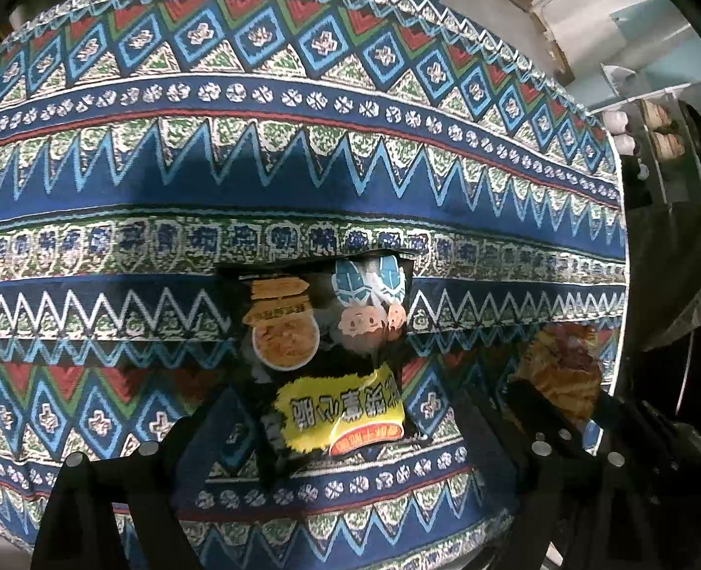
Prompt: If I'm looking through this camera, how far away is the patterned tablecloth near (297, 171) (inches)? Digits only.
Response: 5.3

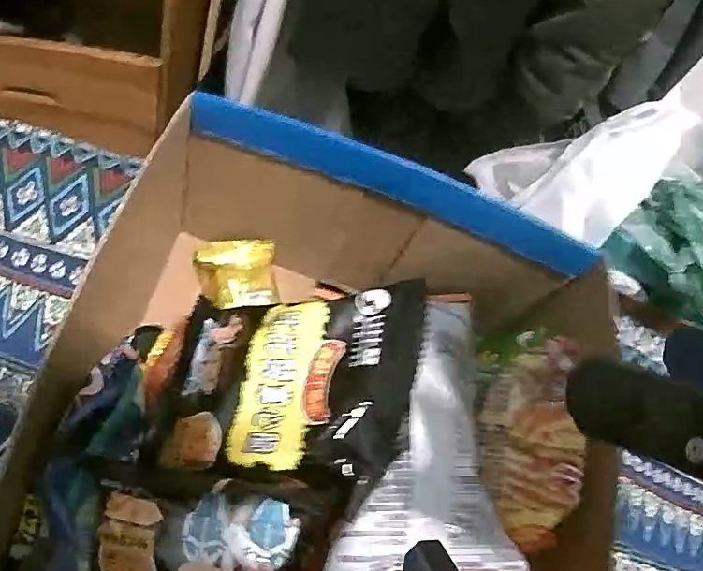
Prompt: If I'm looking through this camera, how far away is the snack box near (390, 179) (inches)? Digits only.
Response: 10.9

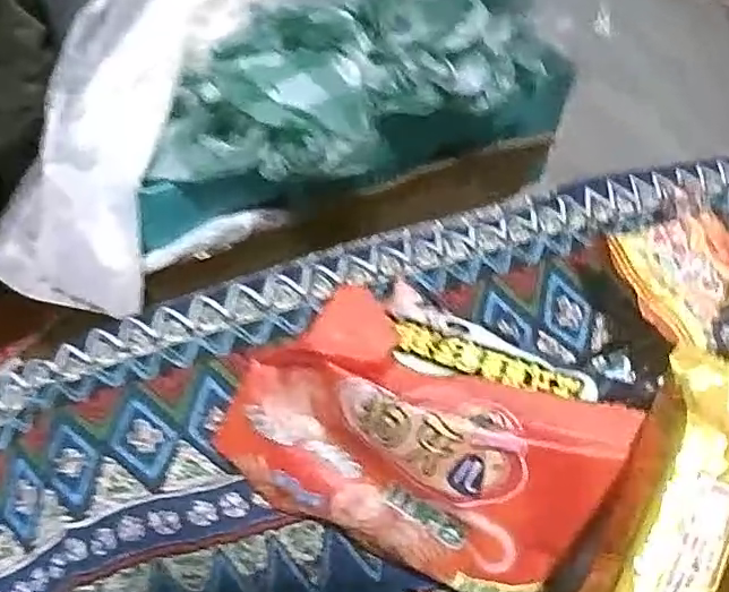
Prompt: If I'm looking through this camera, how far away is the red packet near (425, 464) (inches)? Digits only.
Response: 9.2

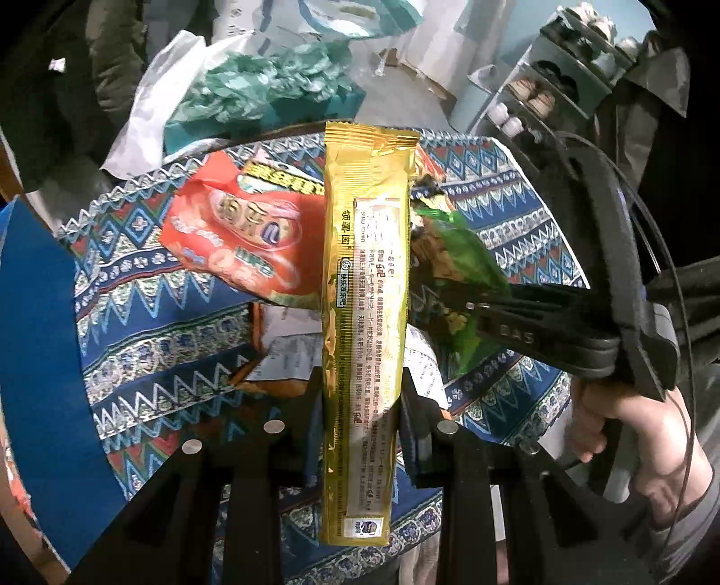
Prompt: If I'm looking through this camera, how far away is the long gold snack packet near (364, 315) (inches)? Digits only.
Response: 3.8

